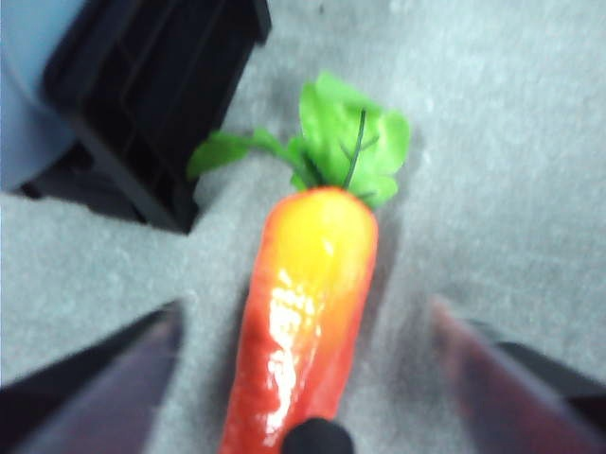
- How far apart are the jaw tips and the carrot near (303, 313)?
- It's 0.011 meters.
